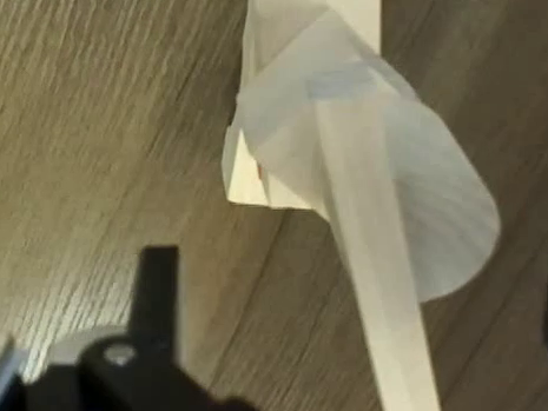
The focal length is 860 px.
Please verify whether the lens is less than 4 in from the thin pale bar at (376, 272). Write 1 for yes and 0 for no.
0

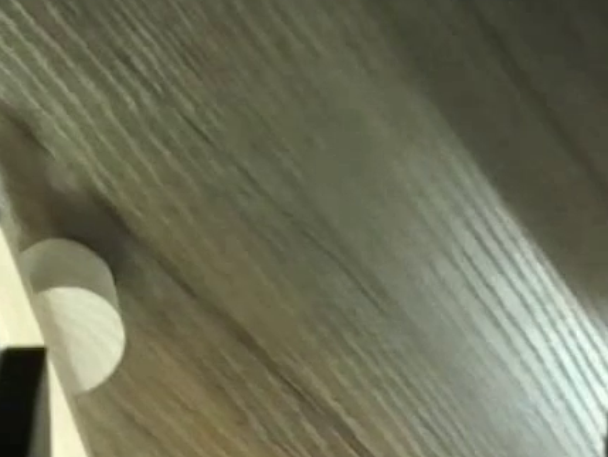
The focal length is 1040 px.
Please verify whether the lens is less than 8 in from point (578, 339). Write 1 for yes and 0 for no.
0

